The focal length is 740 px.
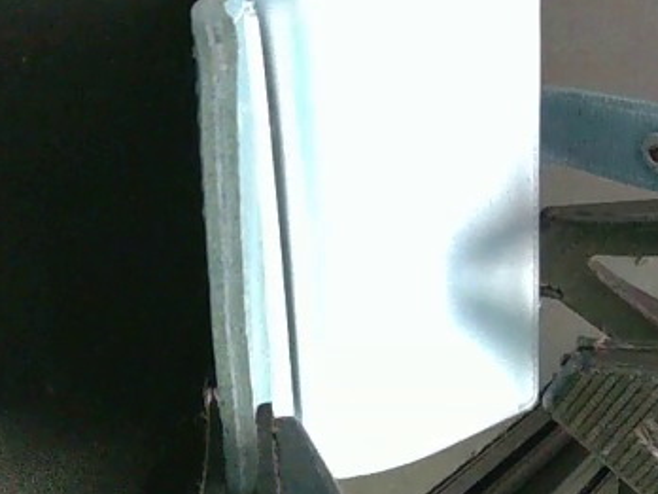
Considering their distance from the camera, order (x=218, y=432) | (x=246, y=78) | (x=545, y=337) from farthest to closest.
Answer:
(x=545, y=337)
(x=246, y=78)
(x=218, y=432)

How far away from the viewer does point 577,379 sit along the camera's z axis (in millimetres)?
136

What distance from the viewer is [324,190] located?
13.4 cm

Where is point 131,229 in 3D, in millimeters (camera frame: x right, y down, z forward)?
(-32, -3, 118)

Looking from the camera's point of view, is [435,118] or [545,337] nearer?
[435,118]

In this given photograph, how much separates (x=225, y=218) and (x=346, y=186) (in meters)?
0.04

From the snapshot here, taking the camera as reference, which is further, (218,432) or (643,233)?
(643,233)

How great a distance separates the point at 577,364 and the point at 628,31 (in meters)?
0.18

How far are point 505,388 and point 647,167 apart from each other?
61mm

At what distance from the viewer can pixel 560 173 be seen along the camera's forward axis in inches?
9.61

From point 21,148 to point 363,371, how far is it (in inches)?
3.09

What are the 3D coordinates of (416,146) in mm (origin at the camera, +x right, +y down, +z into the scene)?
(17, -19, 146)

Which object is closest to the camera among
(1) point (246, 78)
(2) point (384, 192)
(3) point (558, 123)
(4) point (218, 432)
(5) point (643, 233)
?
(4) point (218, 432)

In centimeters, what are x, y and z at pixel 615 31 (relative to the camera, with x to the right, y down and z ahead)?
(9.8, -7.5, 26.5)

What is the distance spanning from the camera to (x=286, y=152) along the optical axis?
127 mm

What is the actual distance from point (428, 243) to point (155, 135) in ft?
0.20

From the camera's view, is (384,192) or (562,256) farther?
(562,256)

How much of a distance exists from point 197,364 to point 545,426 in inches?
7.36

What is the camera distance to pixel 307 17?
0.13 metres

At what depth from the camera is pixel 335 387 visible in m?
0.14

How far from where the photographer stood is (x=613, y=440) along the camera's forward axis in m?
0.14

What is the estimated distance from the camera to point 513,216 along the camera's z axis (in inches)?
6.51

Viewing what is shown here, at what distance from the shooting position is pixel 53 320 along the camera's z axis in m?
0.11
